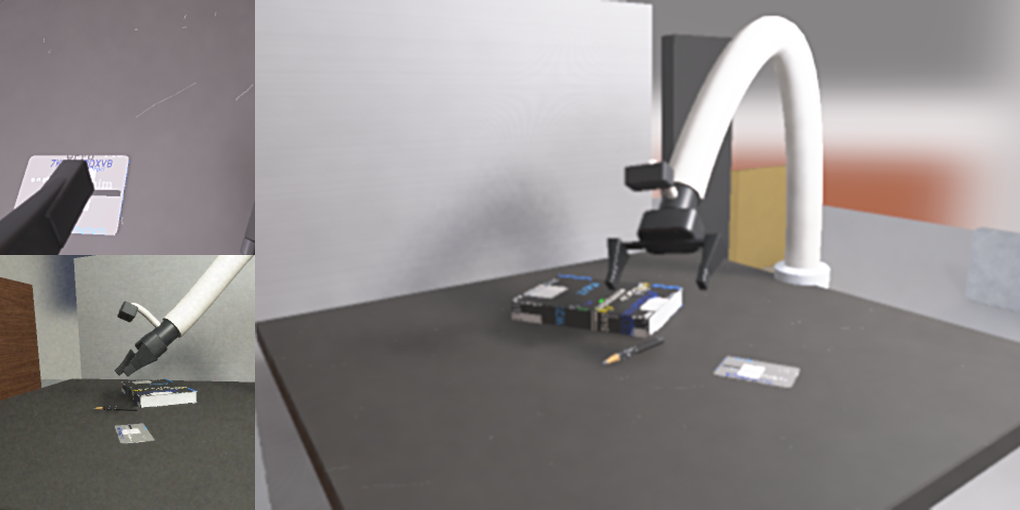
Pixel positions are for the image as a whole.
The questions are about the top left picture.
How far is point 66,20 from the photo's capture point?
0.998 ft

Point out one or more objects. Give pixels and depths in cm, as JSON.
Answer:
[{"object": "card", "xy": [101, 202], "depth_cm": 22.0}]

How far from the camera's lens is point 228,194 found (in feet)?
0.59

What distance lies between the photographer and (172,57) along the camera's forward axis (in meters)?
0.24

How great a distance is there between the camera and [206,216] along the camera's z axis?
18.3cm

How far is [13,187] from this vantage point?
0.26 meters

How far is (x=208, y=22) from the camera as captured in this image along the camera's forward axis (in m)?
0.23

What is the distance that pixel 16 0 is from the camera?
348 millimetres

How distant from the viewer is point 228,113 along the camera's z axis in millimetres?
197
